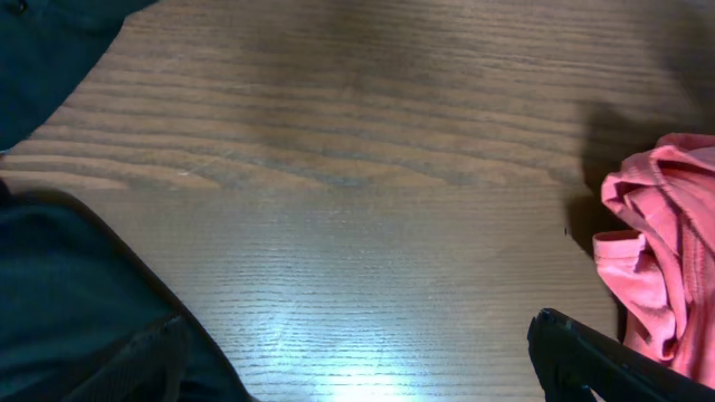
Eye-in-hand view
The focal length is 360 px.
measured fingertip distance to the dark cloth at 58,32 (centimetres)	26.5
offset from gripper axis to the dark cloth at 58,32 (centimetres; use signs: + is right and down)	(-18.7, -6.8)
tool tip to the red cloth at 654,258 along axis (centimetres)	12.7
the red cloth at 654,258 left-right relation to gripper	right
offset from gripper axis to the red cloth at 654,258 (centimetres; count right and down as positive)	(19.6, 6.7)
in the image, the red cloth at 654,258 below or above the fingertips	above
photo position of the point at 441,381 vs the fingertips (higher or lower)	lower
